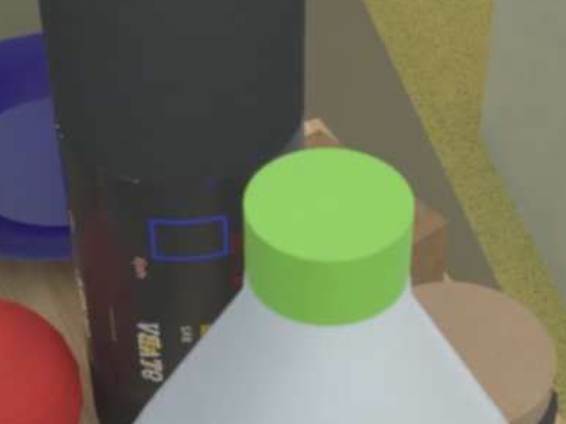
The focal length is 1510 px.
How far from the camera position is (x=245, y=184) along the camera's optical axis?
20.36 inches

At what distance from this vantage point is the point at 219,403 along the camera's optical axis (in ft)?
0.93

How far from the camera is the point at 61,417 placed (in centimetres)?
57.5

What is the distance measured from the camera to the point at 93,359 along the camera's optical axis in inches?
23.61

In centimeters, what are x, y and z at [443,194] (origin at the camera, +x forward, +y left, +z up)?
(74.3, -7.9, 0.9)

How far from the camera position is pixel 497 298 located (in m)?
0.49

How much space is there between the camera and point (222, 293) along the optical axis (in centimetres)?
54.6

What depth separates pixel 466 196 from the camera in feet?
5.67

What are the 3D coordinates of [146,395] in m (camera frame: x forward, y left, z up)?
(0.584, 0.052, -0.071)

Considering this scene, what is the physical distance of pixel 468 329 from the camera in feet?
1.57

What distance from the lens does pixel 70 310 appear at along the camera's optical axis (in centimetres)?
68.2
